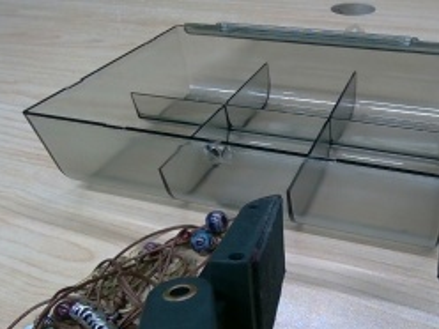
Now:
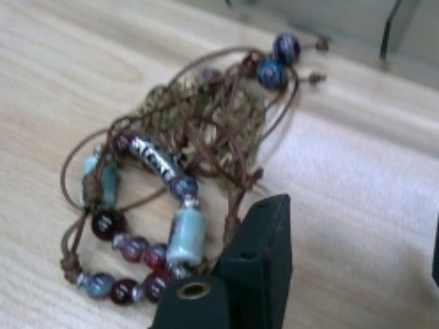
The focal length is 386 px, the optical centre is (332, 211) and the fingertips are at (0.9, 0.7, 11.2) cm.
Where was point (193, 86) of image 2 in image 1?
[135, 257]
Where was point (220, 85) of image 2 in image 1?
[159, 254]
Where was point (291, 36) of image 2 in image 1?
[220, 212]
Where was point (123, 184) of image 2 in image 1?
out of view
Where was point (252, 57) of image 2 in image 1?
[187, 230]
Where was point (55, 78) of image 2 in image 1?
[14, 265]
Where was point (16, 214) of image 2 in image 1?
out of view
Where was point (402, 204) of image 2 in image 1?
out of view
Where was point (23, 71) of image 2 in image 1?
out of view
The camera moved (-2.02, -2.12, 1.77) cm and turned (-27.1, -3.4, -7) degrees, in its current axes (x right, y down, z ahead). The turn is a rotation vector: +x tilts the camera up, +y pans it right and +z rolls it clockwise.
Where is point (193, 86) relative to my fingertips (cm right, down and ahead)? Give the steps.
Same point in image 1: (135, 257)
Lens distortion: small
Corrected for the turn = (135, 257) rotated by (27.1, 3.4, 7) degrees = (158, 45)
Shift in y = 45 - 86 = -41 px
Pixels from centre = 45 - 211 = -166 px
Depth = (focal length * move down - pixels from centre * move ahead) / shift = (386 * (-2.12) - (-166) * 1.77) / (-41) = (-818.32 - (-293.82)) / (-41) = -524.5 / (-41) = 12.8 cm
Right of the camera = (x - centre x) * depth / focal length = (193 - 332) * 12.8 / 386 = -4.6 cm
Down from the camera = (y - centre y) * depth / focal length = (86 - 211) * 12.8 / 386 = -4.1 cm
Offset = (right, down, depth) - fingertips = (-4.6, -4.1, 12.8) - (0.9, 0.7, 11.2) = (-5.5, -4.8, 1.6) cm
Between the fingers? no
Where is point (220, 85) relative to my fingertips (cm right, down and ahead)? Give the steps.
Same point in image 1: (159, 254)
Lens distortion: small
Corrected for the turn = (159, 254) rotated by (27.1, 3.4, 7) degrees = (182, 44)
Shift in y = 44 - 85 = -41 px
Pixels from centre = 44 - 211 = -167 px
Depth = (focal length * move down - pixels from centre * move ahead) / shift = (386 * (-2.12) - (-167) * 1.77) / (-41) = (-818.32 - (-295.59)) / (-41) = -522.73 / (-41) = 12.7 cm
Right of the camera = (x - centre x) * depth / focal length = (220 - 332) * 12.7 / 386 = -3.7 cm
Down from the camera = (y - centre y) * depth / focal length = (85 - 211) * 12.7 / 386 = -4.1 cm
Offset = (right, down, depth) - fingertips = (-3.7, -4.1, 12.7) - (0.9, 0.7, 11.2) = (-4.6, -4.8, 1.5) cm
Between the fingers? no
